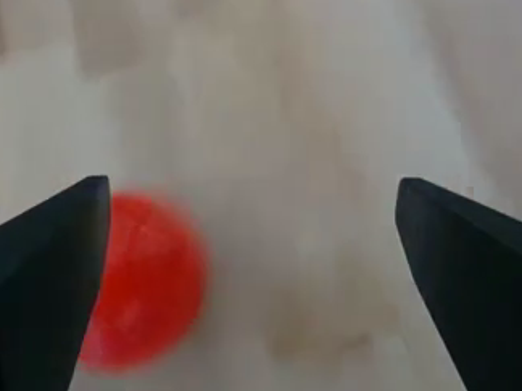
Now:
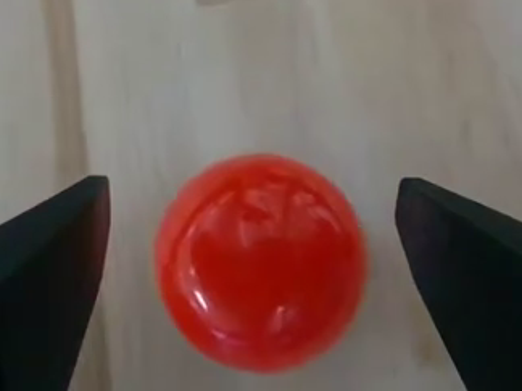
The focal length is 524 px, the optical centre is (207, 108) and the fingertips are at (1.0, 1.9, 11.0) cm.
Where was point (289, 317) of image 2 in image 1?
[133, 320]
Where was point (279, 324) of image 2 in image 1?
[126, 326]
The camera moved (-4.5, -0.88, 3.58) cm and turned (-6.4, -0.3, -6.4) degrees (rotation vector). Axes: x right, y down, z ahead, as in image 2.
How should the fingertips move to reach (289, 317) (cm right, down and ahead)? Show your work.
Same point in image 1: (133, 320)
Lens distortion: small
Without the rotation = (133, 320) rotated by (6.4, 0.3, 6.4) degrees = (119, 246)
Disparity in x = 119 − 289 = -170 px
Pixels from centre = 119 − 207 = -88 px
Depth = (focal length × move right − pixels from centre × move ahead) ÷ disparity = (524 × (-4.5) − (-88) × 3.58) ÷ (-170) = (-2358 − (-315.04)) ÷ (-170) = -2042.96 ÷ (-170) = 12.0 cm
Right of the camera = (x − centre x) × depth ÷ focal length = (289 − 207) × 12.0 ÷ 524 = 1.9 cm
Down from the camera = (y − centre y) × depth ÷ focal length = (317 − 108) × 12.0 ÷ 524 = 4.8 cm
Offset = (right, down, depth) − fingertips = (1.9, 4.8, 12.0) − (1.0, 1.9, 11.0) = (0.9, 2.9, 1.0) cm
If I closed now, would that point be between the fingertips? no
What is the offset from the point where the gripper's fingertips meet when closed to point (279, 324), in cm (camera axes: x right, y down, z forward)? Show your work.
Same point in image 1: (126, 326)
Lens distortion: small
Without the rotation = (126, 326) rotated by (6.4, 0.3, 6.4) degrees = (112, 250)
Disparity in x = 112 − 279 = -167 px
Pixels from centre = 112 − 207 = -95 px
Depth = (focal length × move right − pixels from centre × move ahead) ÷ disparity = (524 × (-4.5) − (-95) × 3.58) ÷ (-167) = (-2358 − (-340.1)) ÷ (-167) = -2017.9 ÷ (-167) = 12.1 cm
Right of the camera = (x − centre x) × depth ÷ focal length = (279 − 207) × 12.1 ÷ 524 = 1.7 cm
Down from the camera = (y − centre y) × depth ÷ focal length = (324 − 108) × 12.1 ÷ 524 = 5.0 cm
Offset = (right, down, depth) − fingertips = (1.7, 5.0, 12.1) − (1.0, 1.9, 11.0) = (0.7, 3.1, 1.1) cm
If I closed now, would that point be between the fingertips? no
